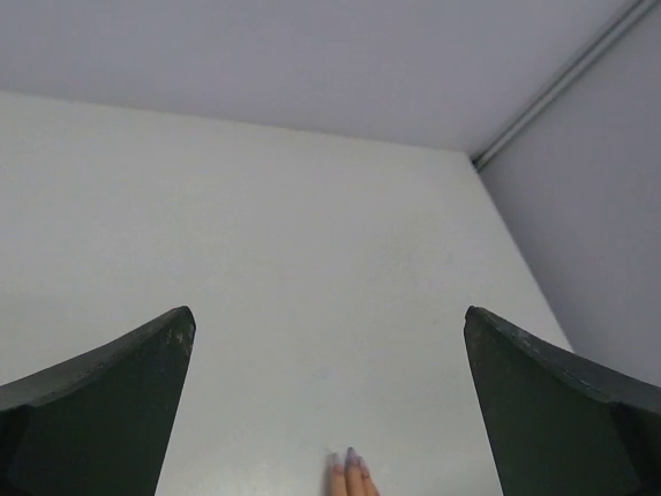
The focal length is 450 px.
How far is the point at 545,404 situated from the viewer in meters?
0.092

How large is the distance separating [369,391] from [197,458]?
21.2 cm

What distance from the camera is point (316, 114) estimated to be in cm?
72.7

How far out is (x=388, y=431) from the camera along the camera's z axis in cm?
51.9

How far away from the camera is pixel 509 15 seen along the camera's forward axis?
0.667 m

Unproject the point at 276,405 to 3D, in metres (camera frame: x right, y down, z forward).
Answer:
(-0.058, 0.167, 0.475)

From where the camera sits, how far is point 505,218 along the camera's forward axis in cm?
93.4

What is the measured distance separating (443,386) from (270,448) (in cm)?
25.4

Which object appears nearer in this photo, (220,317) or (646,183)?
(220,317)

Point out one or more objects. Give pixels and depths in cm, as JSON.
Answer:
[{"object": "nails", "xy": [350, 457], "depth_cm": 47.8}]

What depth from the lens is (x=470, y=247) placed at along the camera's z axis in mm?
780

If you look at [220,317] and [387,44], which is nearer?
[220,317]

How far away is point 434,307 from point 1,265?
52.6 cm

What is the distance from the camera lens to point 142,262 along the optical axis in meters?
0.494

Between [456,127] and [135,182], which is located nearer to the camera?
[135,182]

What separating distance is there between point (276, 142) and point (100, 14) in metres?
0.274

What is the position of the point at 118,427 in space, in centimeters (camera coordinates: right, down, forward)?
(-4.7, 3.9, 9.8)

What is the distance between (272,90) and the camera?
0.660 m
